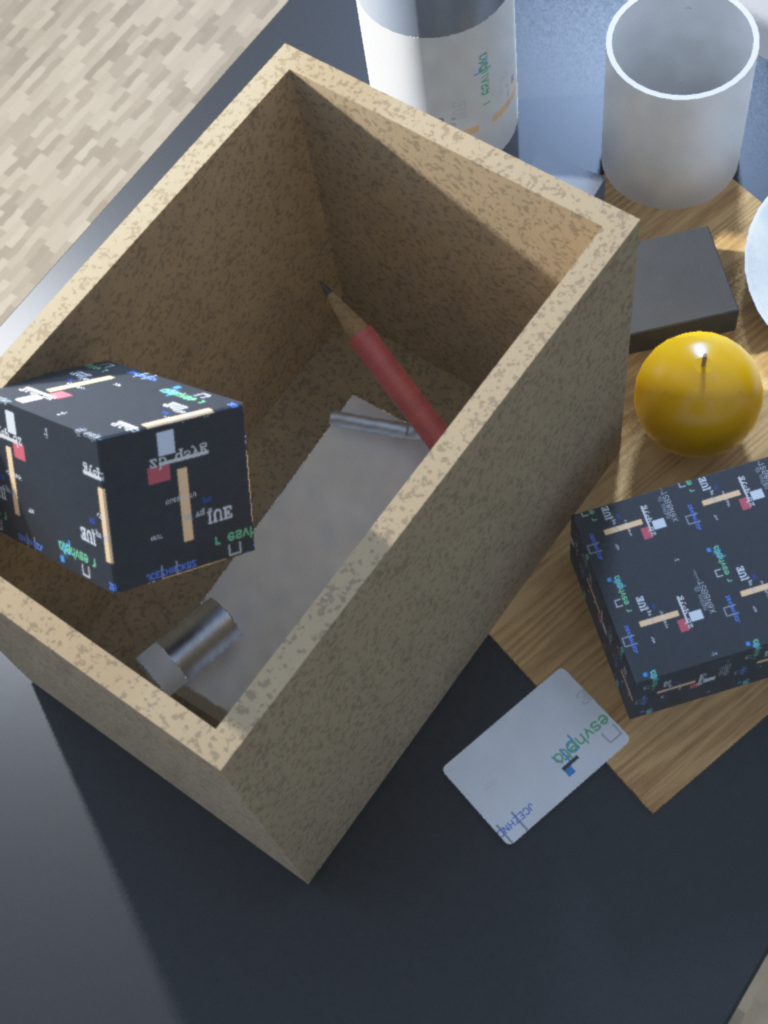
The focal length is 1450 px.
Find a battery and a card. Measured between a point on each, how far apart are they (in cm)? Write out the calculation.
Battery: pixel (189, 646), depth ≈ 73.5 cm
Card: pixel (535, 755), depth ≈ 76.6 cm
Difference across the image ≈ 18.8 cm
Depth difference = 76.6 - 73.5 = 3.1 cm
Total distance = √(difference across the image² + depth difference²) = √(18.8² + 3.1²) = 19.1 cm
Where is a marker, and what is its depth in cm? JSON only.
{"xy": [388, 372], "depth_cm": 77.2}
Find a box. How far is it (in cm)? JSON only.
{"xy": [123, 474], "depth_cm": 56.6}
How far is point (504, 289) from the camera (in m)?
0.743
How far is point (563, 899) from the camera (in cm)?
73.6
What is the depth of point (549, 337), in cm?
62.0
